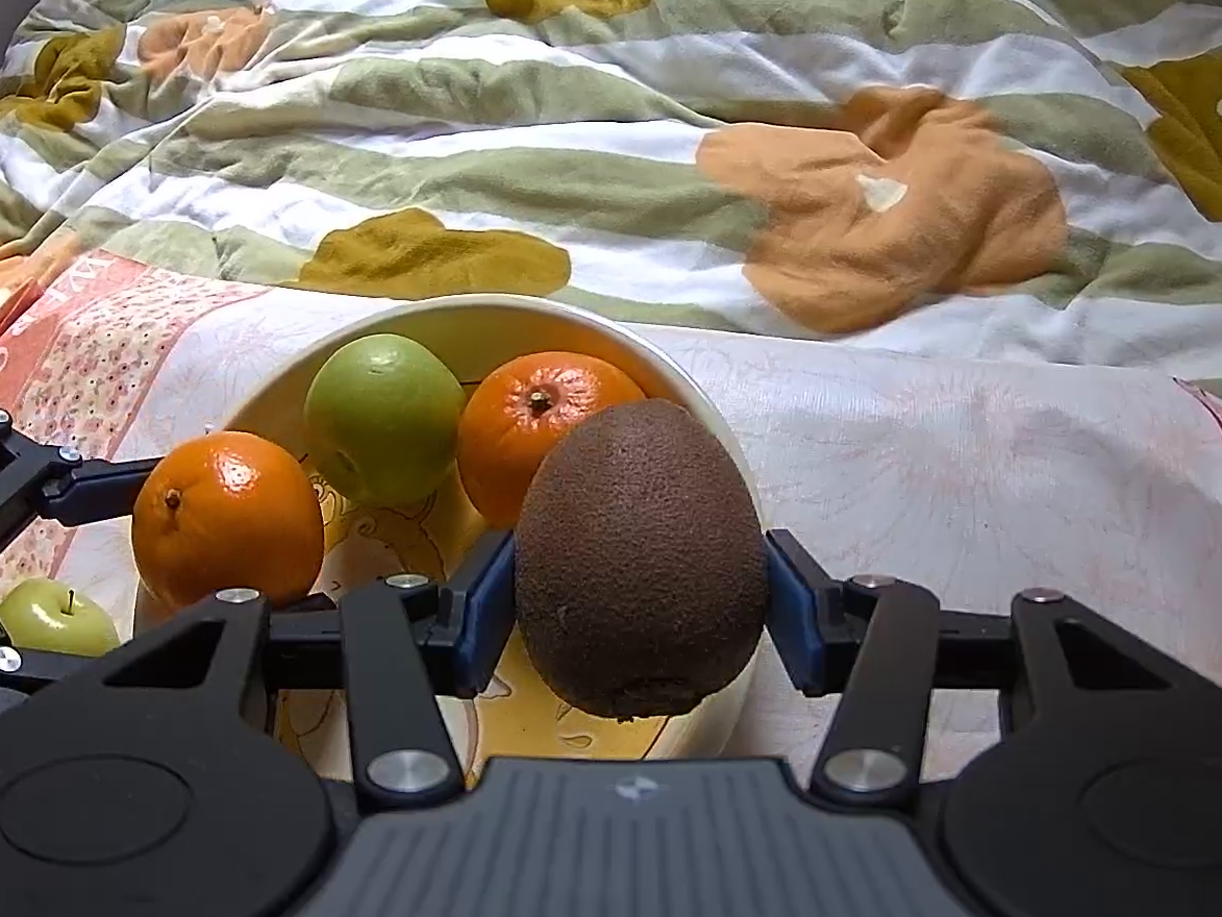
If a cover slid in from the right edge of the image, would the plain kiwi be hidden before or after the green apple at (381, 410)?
Before.
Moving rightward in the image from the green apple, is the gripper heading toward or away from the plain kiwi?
Toward.
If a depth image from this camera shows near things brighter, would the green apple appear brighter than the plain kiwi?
No.
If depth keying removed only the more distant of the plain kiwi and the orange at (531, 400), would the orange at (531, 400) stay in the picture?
No.
